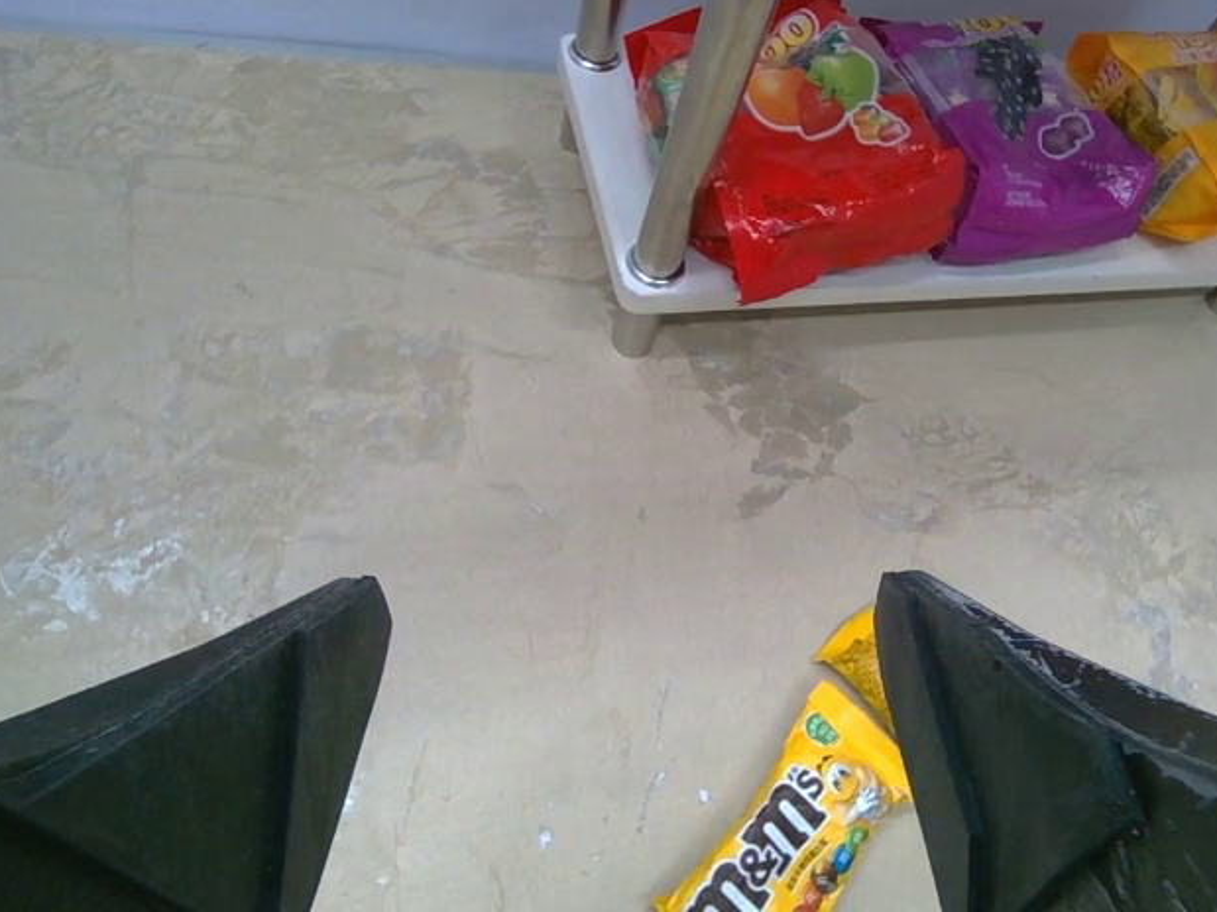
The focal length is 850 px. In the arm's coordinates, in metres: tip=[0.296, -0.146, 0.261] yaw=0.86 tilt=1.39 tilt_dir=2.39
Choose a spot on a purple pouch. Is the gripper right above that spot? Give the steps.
Purple pouch: at (1060, 179)
Where the gripper would land: (516, 812)
Gap right in the picture ≈ 0.258 m
Gap up in the picture ≈ 0.317 m
Picture right, in the arm's axes = (cos(yaw), sin(yaw)) = (cos(0.86), sin(0.86)) = (0.652, 0.758)
Picture up, in the arm's axes = (-sin(yaw), cos(yaw)) = (-0.758, 0.652)
Move = gap right × picture right + gap up × picture up = 0.258 × (0.652, 0.758) + 0.317 × (-0.758, 0.652) = (-0.072, 0.402) m
Goal = tip + move = (0.296, -0.146) + (-0.072, 0.402) = (0.224, 0.256) m
Length of the move = √((-0.072)² + 0.402²) = 0.408 m
Lined up (within 0.02 m)? 0.408 ≥ 0.02, so no
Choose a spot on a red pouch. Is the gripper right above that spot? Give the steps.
Red pouch: at (834, 183)
Where the gripper would land: (516, 812)
Gap right in the picture ≈ 0.110 m
Gap up in the picture ≈ 0.256 m
Picture right, in the arm's axes = (cos(yaw), sin(yaw)) = (cos(0.86), sin(0.86)) = (0.652, 0.758)
Picture up, in the arm's axes = (-sin(yaw), cos(yaw)) = (-0.758, 0.652)
Move = gap right × picture right + gap up × picture up = 0.110 × (0.652, 0.758) + 0.256 × (-0.758, 0.652) = (-0.122, 0.250) m
Goal = tip + move = (0.296, -0.146) + (-0.122, 0.250) = (0.174, 0.104) m
Length of the move = √((-0.122)² + 0.250²) = 0.278 m
Lined up (within 0.02 m)? 0.278 ≥ 0.02, so no
